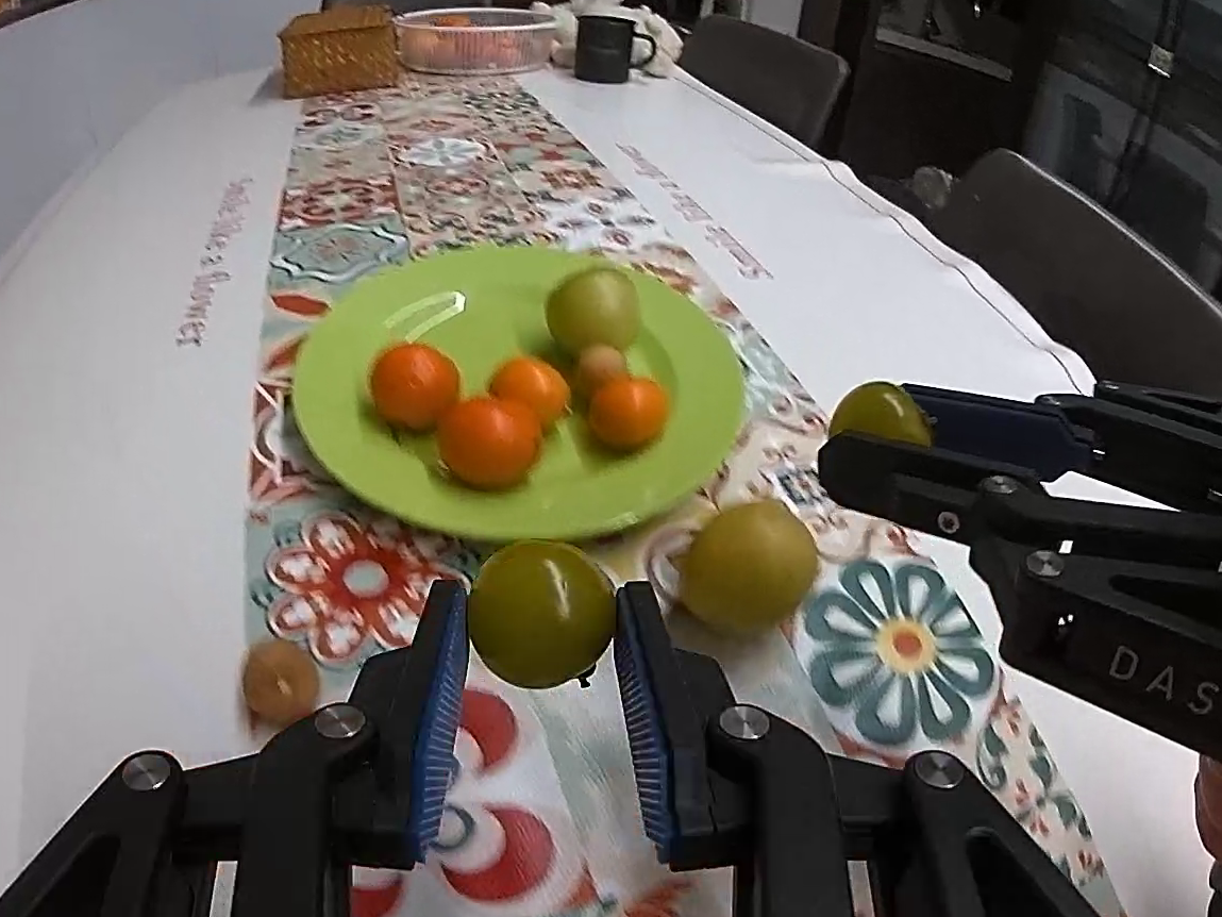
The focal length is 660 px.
camera range to the large green fruit located at column 751, row 564: 8 in
less depth (the green plate located at column 473, row 304 vs the wicker box located at column 337, row 50): The green plate
width of the large green fruit located at column 751, row 564 in scene: 2 in
the black mug located at column 603, row 35 camera depth: 31 in
